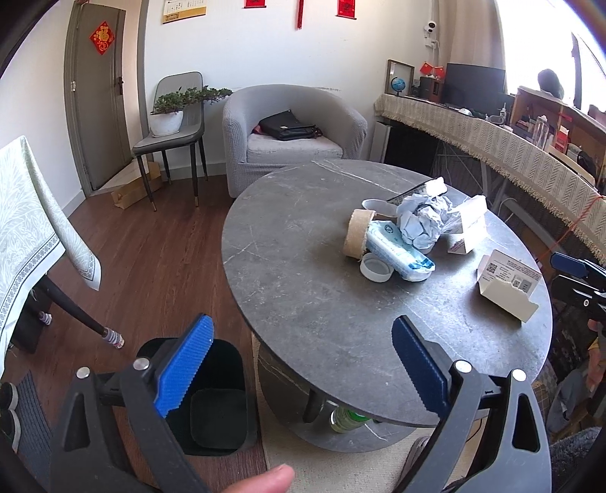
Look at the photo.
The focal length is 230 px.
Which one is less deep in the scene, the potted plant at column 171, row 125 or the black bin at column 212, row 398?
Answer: The black bin
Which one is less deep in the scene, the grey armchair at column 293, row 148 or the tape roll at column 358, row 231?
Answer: The tape roll
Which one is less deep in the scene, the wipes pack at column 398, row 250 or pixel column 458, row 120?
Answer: The wipes pack at column 398, row 250
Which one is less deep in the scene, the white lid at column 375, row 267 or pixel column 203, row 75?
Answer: The white lid at column 375, row 267
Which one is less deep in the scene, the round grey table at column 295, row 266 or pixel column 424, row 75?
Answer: The round grey table at column 295, row 266
